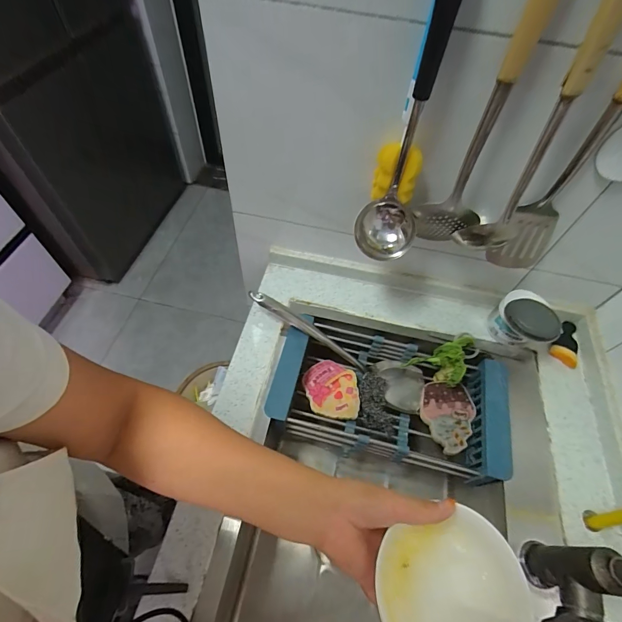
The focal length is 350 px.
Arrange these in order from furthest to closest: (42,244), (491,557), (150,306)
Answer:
(150,306)
(42,244)
(491,557)

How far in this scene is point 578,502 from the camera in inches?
19.52

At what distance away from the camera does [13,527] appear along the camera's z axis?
0.654 ft

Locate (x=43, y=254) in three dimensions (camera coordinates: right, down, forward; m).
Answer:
(-0.966, -0.205, 1.270)

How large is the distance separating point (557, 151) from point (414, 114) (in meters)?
0.175

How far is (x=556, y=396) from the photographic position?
58.4 centimetres

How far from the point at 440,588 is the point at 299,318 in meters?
0.413

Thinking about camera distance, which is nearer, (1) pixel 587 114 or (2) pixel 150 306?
(1) pixel 587 114

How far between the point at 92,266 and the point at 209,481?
1.565 metres

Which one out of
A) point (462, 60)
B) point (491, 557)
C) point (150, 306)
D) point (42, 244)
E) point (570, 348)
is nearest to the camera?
point (491, 557)

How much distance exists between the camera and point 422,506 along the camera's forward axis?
303 millimetres

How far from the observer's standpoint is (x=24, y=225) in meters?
1.173

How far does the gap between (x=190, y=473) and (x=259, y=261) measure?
0.474 metres

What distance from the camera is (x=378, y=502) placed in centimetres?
30.1

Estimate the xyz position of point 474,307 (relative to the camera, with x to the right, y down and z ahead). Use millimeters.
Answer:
(311, -7, 671)

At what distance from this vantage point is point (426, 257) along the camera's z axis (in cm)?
65.5

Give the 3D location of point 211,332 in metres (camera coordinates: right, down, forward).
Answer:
(-0.451, 0.099, 1.593)

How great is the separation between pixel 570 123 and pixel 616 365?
0.407 metres

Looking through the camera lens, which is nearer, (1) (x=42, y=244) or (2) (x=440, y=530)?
(2) (x=440, y=530)

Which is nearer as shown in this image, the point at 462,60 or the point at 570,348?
the point at 462,60

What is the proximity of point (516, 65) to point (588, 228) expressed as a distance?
278 mm

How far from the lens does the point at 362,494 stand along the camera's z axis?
302 mm

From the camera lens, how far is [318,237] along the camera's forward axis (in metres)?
0.642
